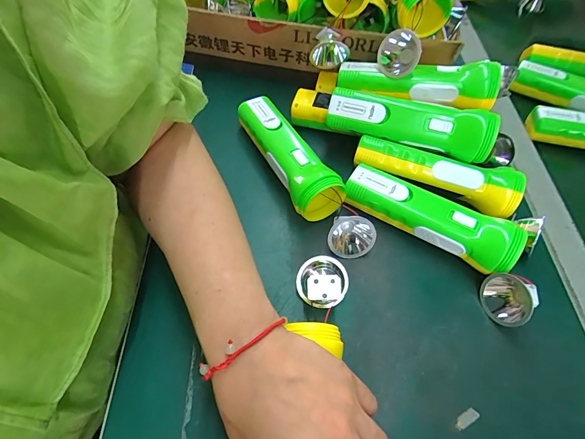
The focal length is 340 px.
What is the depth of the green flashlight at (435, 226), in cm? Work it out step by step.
Edges: (344, 187), (521, 255)
Actual size ≈ 18.8 cm
Size in the image = sqrt((521 - 344)^2 + (255 - 187)^2) = 190 px
Depth = focal length * actual size / size in the image = 340 * 18.8 / 190 = 33.6 cm
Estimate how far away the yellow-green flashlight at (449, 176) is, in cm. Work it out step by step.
Edges: (354, 158), (524, 196)
Actual size ≈ 18.5 cm
Size in the image = sqrt((524 - 354)^2 + (196 - 158)^2) = 174 px
Depth = focal length * actual size / size in the image = 340 * 18.5 / 174 = 36.1 cm
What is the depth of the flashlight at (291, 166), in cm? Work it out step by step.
Edges: (253, 97), (329, 216)
Actual size ≈ 15.3 cm
Size in the image = sqrt((329 - 253)^2 + (216 - 97)^2) = 141 px
Depth = focal length * actual size / size in the image = 340 * 15.3 / 141 = 36.9 cm
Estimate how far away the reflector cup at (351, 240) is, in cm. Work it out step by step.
Edges: (327, 237), (376, 237)
Actual size ≈ 4.8 cm
Size in the image = 376 - 327 = 49 px
Depth = focal length * actual size / size in the image = 340 * 4.8 / 49 = 33.3 cm
